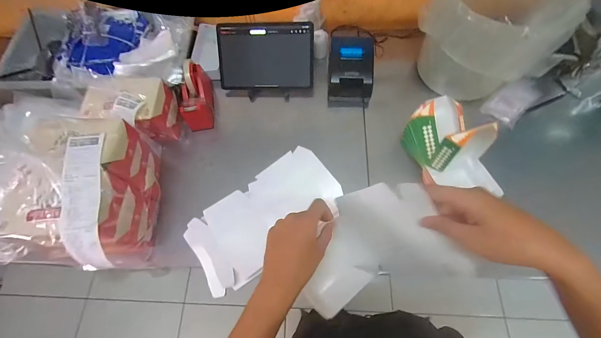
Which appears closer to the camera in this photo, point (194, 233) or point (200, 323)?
point (194, 233)

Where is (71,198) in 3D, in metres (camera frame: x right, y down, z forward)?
(-0.376, 0.049, 0.454)

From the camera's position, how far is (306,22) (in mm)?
686

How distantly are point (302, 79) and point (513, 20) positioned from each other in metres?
0.527

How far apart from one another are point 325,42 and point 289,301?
0.665 m

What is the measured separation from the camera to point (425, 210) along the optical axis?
13.75 inches

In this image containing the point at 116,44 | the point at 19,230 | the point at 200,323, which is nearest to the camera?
the point at 19,230

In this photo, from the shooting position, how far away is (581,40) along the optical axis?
2.140 feet

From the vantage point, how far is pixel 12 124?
0.658 meters

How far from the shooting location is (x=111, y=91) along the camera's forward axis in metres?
0.628

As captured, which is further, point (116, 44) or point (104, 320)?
point (104, 320)

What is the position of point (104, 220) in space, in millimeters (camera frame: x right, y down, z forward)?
(-338, 88, 477)

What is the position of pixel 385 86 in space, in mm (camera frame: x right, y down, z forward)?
(282, -274, 915)

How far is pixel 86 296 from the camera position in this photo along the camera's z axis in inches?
52.86

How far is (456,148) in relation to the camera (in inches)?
20.01

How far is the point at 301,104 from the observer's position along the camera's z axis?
776mm

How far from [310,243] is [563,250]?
0.271 m

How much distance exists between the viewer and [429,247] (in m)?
0.372

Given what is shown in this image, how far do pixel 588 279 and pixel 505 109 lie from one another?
1.766ft

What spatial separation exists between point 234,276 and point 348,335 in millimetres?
262

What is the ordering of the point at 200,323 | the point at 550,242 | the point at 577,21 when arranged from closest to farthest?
the point at 550,242, the point at 577,21, the point at 200,323

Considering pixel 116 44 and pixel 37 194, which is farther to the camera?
pixel 116 44

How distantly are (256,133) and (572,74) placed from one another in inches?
32.32
